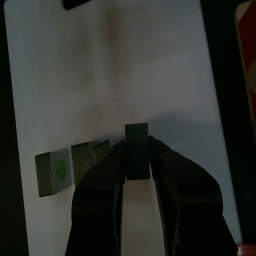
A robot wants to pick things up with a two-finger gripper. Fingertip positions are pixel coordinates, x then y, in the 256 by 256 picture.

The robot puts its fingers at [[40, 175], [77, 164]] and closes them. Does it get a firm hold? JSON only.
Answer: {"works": true}

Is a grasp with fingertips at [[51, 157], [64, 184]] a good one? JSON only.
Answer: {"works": false, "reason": "too_narrow"}

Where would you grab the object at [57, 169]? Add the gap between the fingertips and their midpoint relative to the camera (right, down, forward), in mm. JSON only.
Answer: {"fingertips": [[43, 142], [72, 201]], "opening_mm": 70, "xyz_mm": [-92, 41, 201]}

